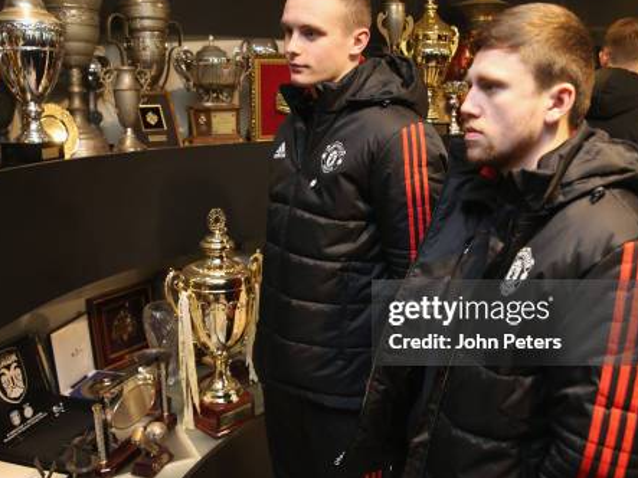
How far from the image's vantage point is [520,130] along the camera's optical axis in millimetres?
945

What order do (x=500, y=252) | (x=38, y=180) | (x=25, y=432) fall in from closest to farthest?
(x=500, y=252) < (x=38, y=180) < (x=25, y=432)

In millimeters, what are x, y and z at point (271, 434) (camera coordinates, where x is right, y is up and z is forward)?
(-123, -500, 1611)

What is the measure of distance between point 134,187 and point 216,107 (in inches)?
22.1

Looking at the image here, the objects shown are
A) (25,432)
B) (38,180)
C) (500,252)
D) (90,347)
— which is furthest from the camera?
(90,347)

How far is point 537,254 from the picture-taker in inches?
34.9

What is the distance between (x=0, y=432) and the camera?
1.59 metres

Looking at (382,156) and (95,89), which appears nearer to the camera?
(382,156)

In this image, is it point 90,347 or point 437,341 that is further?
point 90,347

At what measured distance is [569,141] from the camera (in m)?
0.90

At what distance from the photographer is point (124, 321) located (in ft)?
7.05

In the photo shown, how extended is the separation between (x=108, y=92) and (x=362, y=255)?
119 centimetres

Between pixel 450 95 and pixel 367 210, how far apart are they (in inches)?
71.2

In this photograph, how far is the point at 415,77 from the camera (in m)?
1.47

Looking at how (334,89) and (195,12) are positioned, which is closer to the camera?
(334,89)

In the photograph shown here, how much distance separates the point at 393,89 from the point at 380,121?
0.09 m

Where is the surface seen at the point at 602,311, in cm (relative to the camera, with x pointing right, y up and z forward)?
(36, -9, 82)

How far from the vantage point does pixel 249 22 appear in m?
2.46

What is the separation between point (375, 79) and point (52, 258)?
83 cm

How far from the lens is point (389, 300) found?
135 cm

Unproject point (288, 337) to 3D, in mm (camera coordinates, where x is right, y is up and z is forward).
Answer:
(-71, -230, 1461)

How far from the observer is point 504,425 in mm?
902

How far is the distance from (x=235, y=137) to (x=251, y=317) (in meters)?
0.65
